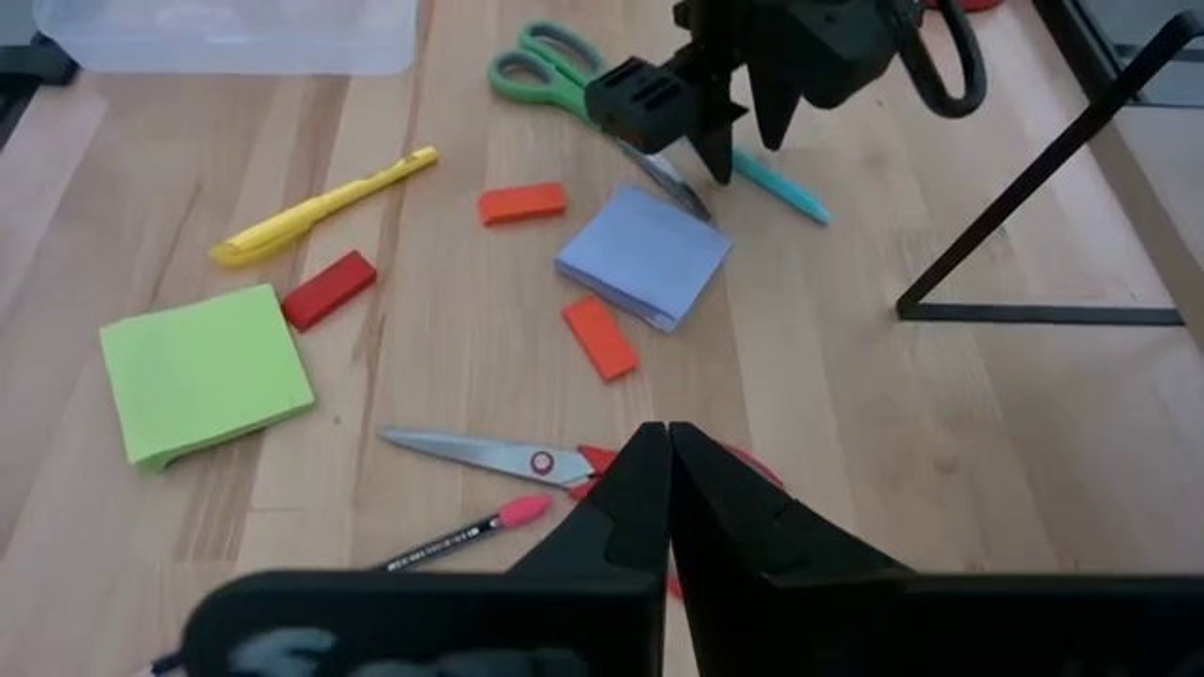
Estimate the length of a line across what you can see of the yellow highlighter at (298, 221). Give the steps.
Actual size ≈ 13.4 cm
Edges: (218, 262), (437, 153)
Size in the image = √((437 - 218)² + (262 - 153)²) = 245 px
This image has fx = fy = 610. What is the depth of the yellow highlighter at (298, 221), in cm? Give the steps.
Distance = focal length × actual size / size in the image = 610 × 13.4 / 245 = 33.4 cm
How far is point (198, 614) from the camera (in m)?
0.04
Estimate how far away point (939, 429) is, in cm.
31.3
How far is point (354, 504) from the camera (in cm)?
27.3
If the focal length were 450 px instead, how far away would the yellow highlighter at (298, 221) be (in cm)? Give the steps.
Distance = focal length × actual size / size in the image = 450 × 13.4 / 245 = 24.6 cm
